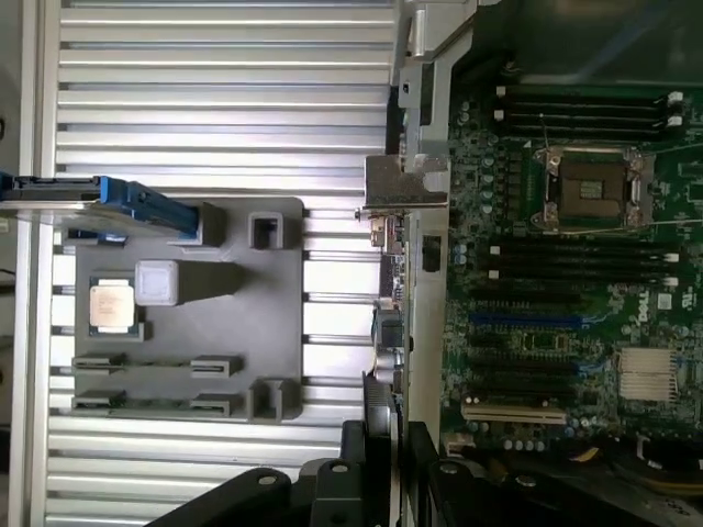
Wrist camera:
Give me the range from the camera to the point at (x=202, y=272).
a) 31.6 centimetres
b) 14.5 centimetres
a)
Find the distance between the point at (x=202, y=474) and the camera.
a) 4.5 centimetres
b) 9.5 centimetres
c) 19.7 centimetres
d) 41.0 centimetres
d)
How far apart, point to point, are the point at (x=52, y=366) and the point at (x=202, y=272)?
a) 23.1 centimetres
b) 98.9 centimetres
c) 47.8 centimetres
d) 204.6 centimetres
a)
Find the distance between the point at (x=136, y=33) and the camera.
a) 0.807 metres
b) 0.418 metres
b)
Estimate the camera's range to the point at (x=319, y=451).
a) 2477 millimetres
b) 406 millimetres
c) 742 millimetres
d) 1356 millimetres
b)
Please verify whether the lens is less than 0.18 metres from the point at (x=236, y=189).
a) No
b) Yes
a)
